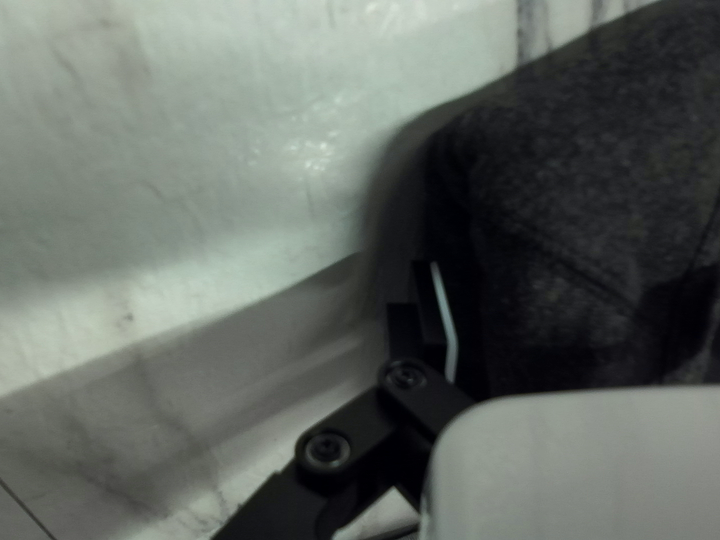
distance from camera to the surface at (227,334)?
around 0.150 metres

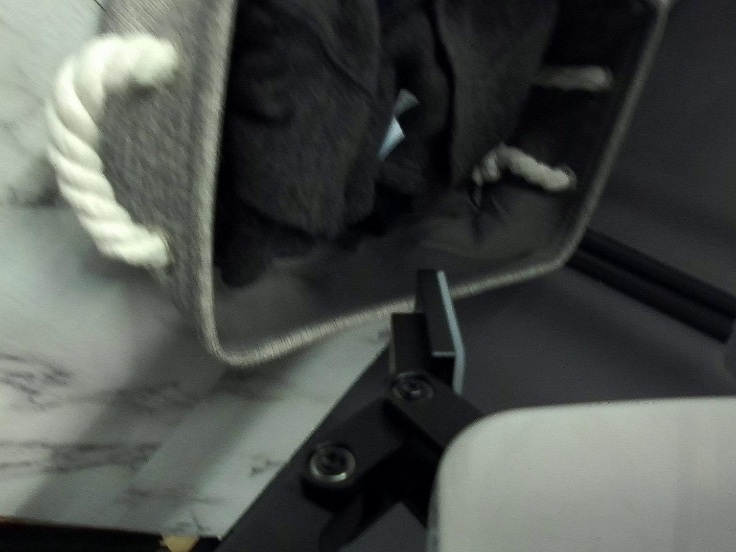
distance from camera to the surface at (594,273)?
around 0.529 metres

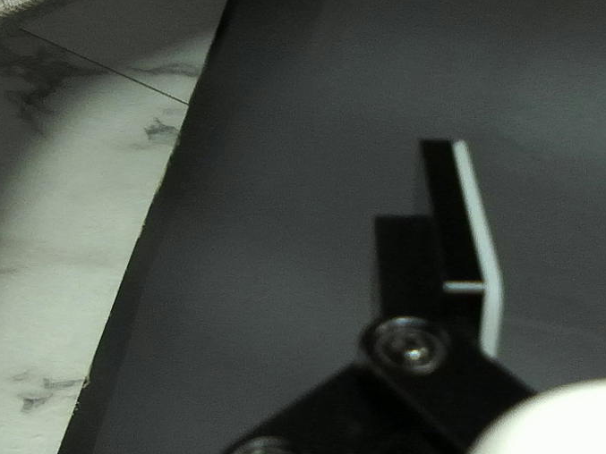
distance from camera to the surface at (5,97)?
around 0.507 metres

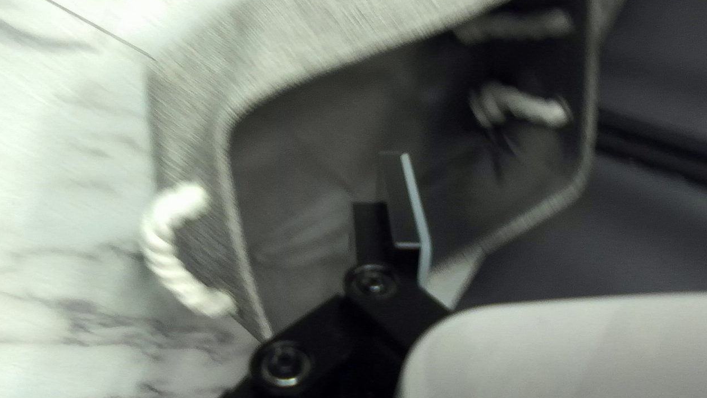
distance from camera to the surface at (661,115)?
around 0.646 metres

